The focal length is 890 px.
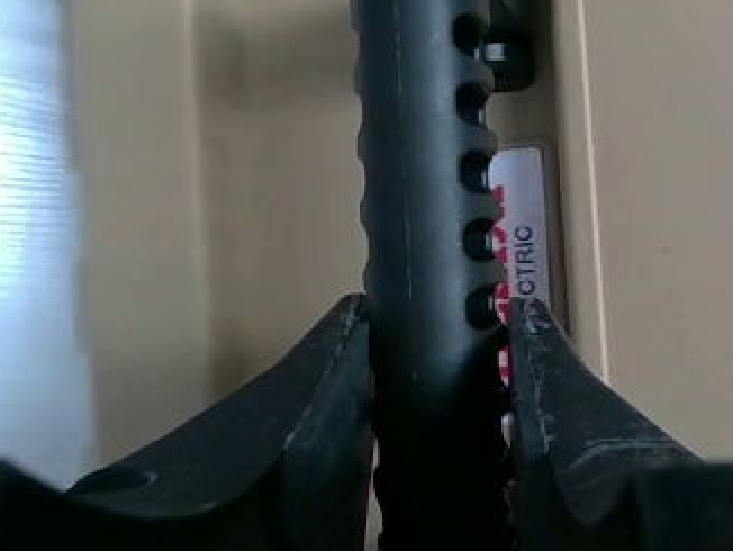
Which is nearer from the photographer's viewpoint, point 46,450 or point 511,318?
point 511,318

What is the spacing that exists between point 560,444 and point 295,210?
13.5 cm

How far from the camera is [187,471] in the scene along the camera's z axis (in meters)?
0.08

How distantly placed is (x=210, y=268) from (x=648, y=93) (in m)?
0.11

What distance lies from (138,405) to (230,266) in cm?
3.9

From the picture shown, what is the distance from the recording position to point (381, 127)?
0.13m

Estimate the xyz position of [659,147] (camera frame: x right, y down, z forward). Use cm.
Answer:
(5.7, -2.5, 16.4)

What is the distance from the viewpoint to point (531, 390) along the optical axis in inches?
3.97

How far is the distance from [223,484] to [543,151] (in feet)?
0.38

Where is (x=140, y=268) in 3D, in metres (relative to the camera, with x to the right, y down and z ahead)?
(-0.053, -0.002, 0.218)

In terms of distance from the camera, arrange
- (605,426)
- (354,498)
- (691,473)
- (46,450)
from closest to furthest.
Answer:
(691,473), (605,426), (354,498), (46,450)

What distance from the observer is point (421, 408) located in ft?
0.42

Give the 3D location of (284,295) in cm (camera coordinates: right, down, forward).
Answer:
(-1.9, 0.4, 21.1)

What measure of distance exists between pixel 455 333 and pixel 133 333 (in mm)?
113

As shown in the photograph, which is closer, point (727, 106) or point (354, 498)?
point (354, 498)

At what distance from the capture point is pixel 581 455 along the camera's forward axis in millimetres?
81

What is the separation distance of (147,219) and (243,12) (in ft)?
0.19

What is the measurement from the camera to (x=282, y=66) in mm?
217

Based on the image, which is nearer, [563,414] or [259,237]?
[563,414]

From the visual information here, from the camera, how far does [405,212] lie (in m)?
0.13

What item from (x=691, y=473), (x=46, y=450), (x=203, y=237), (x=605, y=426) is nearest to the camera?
(x=691, y=473)

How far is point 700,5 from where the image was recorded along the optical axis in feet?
0.53

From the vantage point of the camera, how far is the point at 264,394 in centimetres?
10.3
